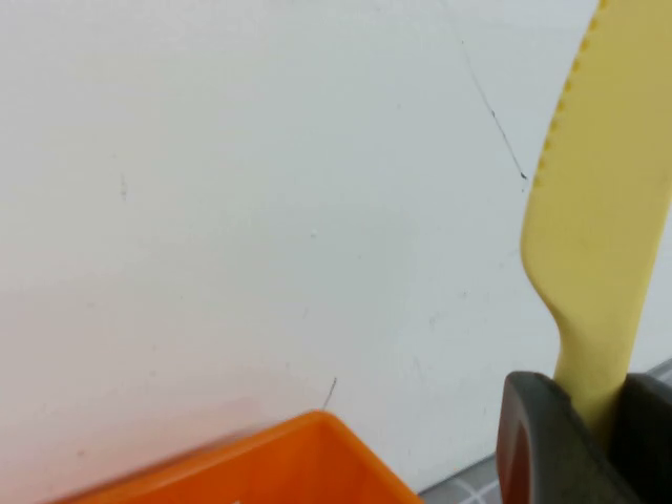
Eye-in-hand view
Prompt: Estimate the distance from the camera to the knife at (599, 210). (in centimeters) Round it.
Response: approximately 10 cm

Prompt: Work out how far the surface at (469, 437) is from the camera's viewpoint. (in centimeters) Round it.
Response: approximately 43 cm

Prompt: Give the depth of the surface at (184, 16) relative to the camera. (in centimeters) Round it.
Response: approximately 21 cm

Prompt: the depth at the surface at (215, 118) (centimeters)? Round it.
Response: approximately 23 cm

